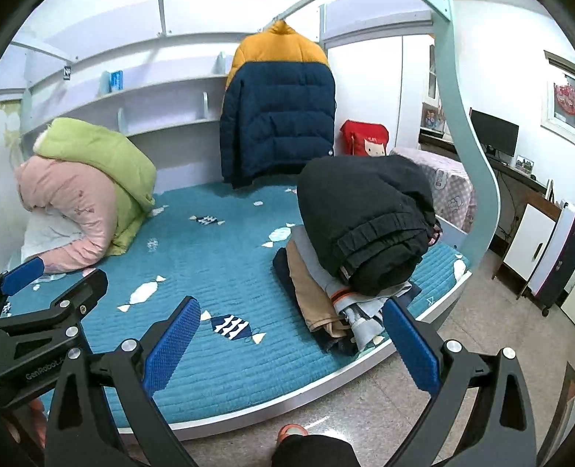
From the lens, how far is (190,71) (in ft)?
3.08

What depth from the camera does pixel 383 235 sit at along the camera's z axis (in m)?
0.36

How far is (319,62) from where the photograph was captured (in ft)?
2.98

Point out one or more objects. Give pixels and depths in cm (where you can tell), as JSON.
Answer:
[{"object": "curved bunk post", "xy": [473, 142], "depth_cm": 56.6}, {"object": "red cartoon bag", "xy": [365, 137], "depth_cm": 152.6}, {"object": "folded black garment", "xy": [367, 216], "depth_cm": 37.1}, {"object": "monitor", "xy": [493, 133]}, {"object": "suitcase", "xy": [558, 253]}, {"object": "teal mattress", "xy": [201, 261], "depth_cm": 70.6}]

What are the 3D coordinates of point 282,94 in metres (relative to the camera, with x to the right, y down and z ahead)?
(-0.027, -0.666, 0.947)

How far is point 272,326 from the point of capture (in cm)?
50.8

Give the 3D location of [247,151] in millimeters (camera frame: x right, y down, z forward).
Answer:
(-185, -374, 985)

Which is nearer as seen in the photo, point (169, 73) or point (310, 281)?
point (310, 281)

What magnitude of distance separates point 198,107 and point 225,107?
1.035 feet

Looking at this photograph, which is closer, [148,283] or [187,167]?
[148,283]

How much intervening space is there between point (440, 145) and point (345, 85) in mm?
939

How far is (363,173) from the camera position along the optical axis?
1.407 ft

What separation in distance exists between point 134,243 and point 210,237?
34.0cm

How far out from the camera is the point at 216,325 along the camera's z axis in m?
0.50

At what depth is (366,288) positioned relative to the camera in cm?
39.6

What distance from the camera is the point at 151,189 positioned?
90.3 centimetres

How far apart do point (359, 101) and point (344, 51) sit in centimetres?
43.5

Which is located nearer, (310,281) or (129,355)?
(129,355)
